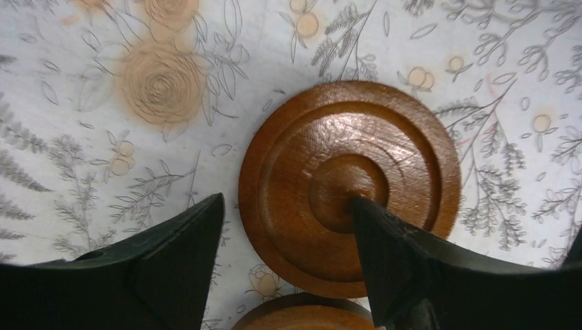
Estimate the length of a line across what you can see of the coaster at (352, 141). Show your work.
True span ~ 11.2 cm
Edge pixels: (255, 249), (436, 118)
Span in pixels = sqrt((436 - 255)**2 + (249 - 118)**2) = 223 px
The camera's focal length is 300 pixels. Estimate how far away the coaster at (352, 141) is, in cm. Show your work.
Distance from the camera = focal length * true span / span in pixels = 300 * 11.2 / 223 = 15.1 cm
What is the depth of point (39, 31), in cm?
14.2
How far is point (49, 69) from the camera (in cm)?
14.5
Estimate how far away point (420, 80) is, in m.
0.147
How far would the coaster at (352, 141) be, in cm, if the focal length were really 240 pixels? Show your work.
Distance from the camera = focal length * true span / span in pixels = 240 * 11.2 / 223 = 12.1 cm
